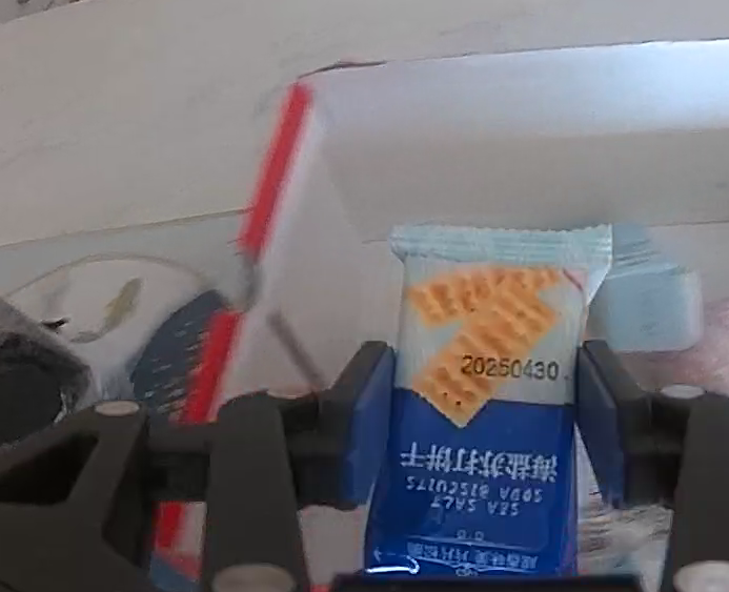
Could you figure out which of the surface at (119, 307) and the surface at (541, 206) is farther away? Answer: the surface at (119, 307)
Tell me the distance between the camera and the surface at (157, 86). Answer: 557 mm
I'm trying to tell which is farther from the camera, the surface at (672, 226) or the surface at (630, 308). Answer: the surface at (672, 226)
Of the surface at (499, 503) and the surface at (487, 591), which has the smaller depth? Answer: the surface at (487, 591)
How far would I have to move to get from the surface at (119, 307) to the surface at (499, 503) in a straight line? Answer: 344 mm
